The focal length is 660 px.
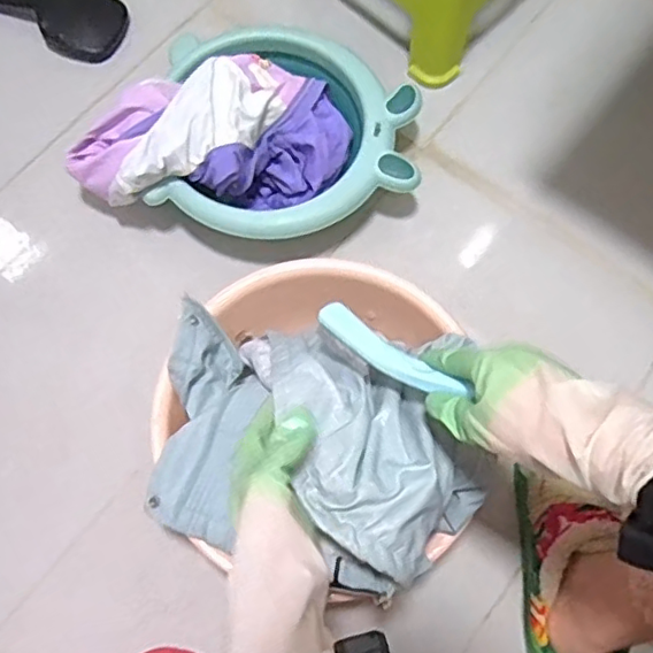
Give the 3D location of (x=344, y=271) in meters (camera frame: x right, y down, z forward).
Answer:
(0.019, -0.058, 0.709)

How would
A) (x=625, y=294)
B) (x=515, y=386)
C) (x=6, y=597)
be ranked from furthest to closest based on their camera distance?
(x=625, y=294)
(x=6, y=597)
(x=515, y=386)

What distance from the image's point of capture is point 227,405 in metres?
0.669

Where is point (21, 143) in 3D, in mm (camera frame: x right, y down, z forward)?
(-505, -303, 1094)

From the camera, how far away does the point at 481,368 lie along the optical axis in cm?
47.5

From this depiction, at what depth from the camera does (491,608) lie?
715 millimetres

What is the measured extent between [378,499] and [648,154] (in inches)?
28.31

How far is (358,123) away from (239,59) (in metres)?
0.171

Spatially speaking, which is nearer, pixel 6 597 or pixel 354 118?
pixel 6 597

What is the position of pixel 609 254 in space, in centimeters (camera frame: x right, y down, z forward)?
(36.2, -9.2, 84.6)

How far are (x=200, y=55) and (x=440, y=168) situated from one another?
0.344 m

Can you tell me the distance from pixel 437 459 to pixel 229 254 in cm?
44.3

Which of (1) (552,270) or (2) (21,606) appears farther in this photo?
(1) (552,270)

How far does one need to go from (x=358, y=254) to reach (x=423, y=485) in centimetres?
42.1

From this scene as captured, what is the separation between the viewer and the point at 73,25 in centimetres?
93.1

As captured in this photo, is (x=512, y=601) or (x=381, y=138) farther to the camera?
(x=381, y=138)

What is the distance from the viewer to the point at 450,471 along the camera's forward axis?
559mm

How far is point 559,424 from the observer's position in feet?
1.360

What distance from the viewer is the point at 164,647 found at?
0.693 m

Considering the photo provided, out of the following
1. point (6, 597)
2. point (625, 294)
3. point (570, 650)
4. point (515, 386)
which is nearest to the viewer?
point (515, 386)

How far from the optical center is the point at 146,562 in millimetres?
731

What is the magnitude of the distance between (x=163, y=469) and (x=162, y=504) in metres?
0.033

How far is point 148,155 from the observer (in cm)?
73.5
